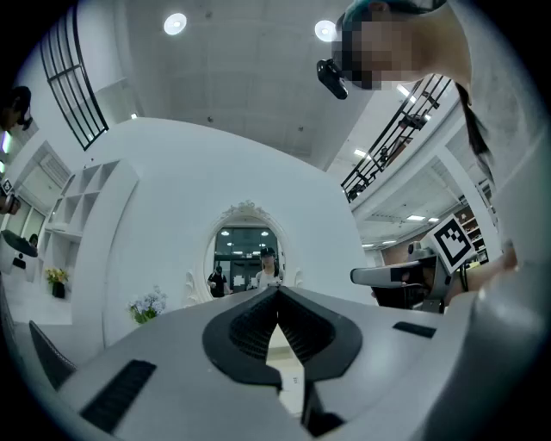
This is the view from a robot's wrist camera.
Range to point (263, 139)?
Approximately 394.5 cm
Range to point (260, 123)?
Approximately 350.2 cm
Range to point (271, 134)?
Approximately 382.9 cm
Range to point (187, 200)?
Approximately 78.0 cm
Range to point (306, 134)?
Approximately 381.6 cm
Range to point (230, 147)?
Approximately 112.4 cm
